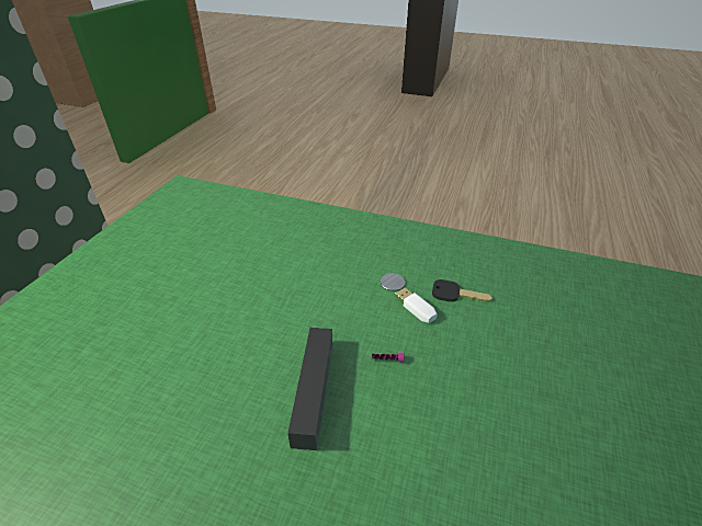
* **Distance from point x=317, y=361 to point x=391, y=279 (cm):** 12.4
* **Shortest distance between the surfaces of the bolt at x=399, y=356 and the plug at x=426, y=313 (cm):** 4.0
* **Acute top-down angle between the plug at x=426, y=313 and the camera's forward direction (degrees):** 38
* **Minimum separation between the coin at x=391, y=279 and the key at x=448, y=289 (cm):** 2.5
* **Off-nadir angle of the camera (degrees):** 50
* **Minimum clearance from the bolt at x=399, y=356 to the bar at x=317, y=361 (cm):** 3.1
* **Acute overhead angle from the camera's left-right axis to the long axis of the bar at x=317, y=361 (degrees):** 85
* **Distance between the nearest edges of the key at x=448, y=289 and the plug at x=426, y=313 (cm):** 1.6
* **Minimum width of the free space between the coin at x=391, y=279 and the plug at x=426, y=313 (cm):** 0.5
